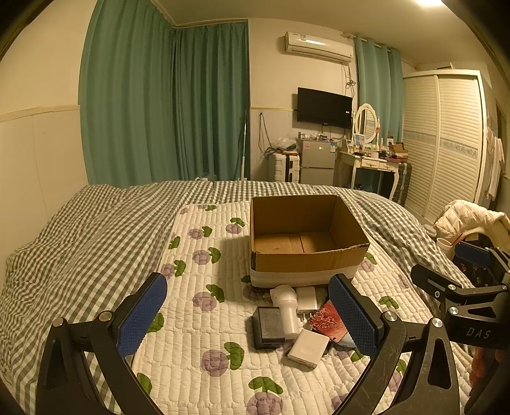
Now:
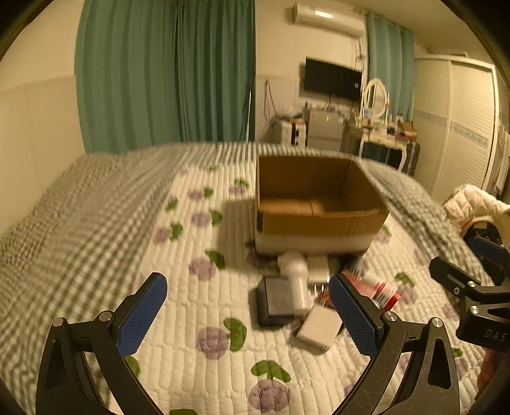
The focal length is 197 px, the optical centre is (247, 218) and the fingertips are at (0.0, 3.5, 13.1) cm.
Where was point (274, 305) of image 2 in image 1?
[267, 331]
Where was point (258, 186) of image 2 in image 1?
[252, 226]
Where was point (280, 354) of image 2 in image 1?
[273, 371]
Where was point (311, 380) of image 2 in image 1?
[301, 392]
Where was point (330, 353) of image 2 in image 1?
[318, 370]
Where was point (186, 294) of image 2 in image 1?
[191, 322]
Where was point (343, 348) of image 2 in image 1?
[331, 365]
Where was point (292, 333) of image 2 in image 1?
[284, 354]
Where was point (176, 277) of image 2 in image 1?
[182, 309]
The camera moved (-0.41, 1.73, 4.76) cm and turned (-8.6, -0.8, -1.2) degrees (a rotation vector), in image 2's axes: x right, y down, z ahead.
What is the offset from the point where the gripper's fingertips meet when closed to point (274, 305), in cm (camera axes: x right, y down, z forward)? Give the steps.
In image 1: (267, 331)
Lens distortion: too large to triangulate
Estimated depth ≈ 22.8 cm
Right of the camera ≈ 3.4 cm
Down from the camera ≈ 10.9 cm
Offset = (right, down, depth) − fingertips = (3.4, 10.9, 22.8) − (0.0, 3.5, 13.1) = (3.4, 7.4, 9.7) cm
Between the fingers? no
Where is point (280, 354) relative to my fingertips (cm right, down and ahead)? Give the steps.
In image 1: (273, 371)
Lens distortion: too large to triangulate
Estimated depth ≈ 20.0 cm
Right of the camera ≈ 4.1 cm
Down from the camera ≈ 16.9 cm
Offset = (right, down, depth) − fingertips = (4.1, 16.9, 20.0) − (0.0, 3.5, 13.1) = (4.1, 13.4, 6.9) cm
Between the fingers? no
